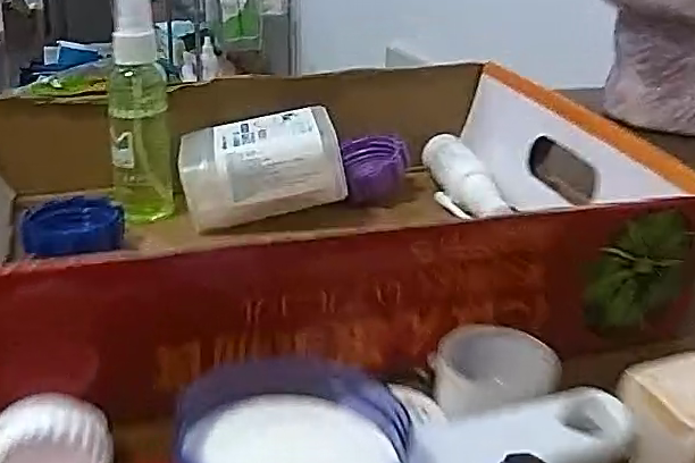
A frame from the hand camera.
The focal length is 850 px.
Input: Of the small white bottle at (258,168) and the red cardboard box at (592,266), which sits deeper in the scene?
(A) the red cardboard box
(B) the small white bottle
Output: B
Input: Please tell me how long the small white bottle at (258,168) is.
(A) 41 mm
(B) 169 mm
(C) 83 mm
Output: C
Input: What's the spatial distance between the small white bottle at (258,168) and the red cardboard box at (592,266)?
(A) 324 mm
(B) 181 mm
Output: B
